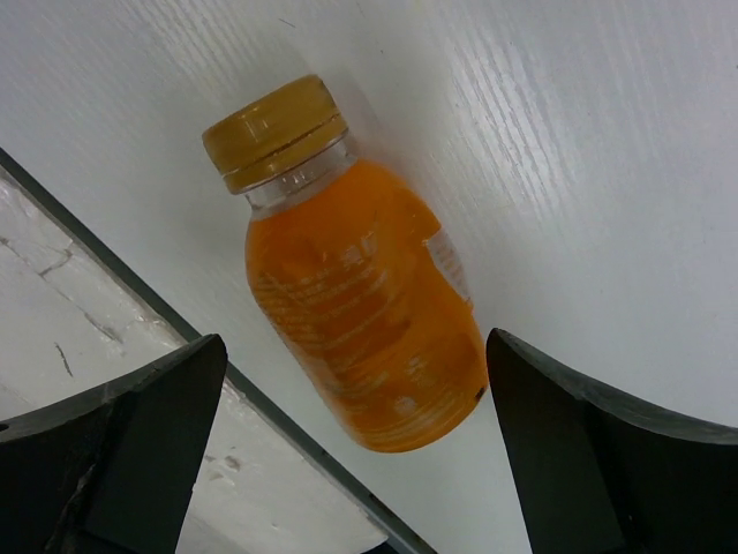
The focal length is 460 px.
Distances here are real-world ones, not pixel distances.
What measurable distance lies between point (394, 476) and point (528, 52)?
0.714 feet

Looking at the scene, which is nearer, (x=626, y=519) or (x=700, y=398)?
(x=626, y=519)

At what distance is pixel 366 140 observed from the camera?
15.6 cm

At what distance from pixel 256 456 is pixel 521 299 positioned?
0.157 meters

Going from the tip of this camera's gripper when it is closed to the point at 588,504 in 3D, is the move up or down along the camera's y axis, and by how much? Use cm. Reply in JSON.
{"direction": "down", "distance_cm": 2.0}

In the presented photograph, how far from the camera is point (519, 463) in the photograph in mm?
116

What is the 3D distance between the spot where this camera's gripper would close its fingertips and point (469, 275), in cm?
6.3

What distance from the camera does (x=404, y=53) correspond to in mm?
142

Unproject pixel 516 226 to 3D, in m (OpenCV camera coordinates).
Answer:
(0.056, -0.021, 0.175)

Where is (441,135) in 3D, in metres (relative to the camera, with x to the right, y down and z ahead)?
(0.024, -0.050, 0.156)

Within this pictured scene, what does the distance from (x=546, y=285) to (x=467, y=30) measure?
10.4cm

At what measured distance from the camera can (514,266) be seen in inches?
7.28

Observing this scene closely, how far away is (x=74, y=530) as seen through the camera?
0.244 feet

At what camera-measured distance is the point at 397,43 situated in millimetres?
141

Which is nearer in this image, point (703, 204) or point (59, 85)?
point (59, 85)

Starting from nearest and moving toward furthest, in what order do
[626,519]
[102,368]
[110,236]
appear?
[626,519], [110,236], [102,368]

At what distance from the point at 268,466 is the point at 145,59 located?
198 mm

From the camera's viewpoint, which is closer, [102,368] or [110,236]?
[110,236]

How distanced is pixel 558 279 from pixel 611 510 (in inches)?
5.13

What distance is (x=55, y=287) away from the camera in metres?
0.181

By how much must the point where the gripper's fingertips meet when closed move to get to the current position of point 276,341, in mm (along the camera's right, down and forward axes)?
(-37, 8, 53)

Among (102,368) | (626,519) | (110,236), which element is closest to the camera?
(626,519)

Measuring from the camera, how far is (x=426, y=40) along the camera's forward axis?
0.461ft

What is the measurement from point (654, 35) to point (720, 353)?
156mm

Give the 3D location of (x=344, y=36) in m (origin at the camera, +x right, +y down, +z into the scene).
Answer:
(-0.008, -0.075, 0.139)

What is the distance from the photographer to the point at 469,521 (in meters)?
0.283

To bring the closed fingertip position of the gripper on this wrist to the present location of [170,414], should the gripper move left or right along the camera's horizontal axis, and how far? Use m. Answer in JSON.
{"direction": "left", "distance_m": 0.043}
